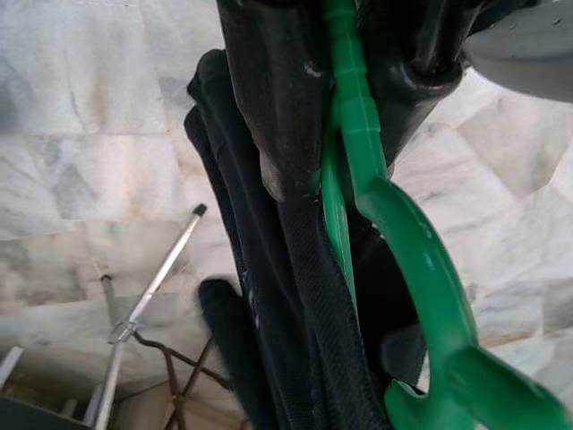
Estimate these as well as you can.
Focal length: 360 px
the spot at x=517, y=169 farther than the spot at x=58, y=107 by ... 15.9 cm
the spot at x=156, y=69 depth estimate ... 74.7 cm
the spot at x=127, y=98 camera depth ... 78.4 cm
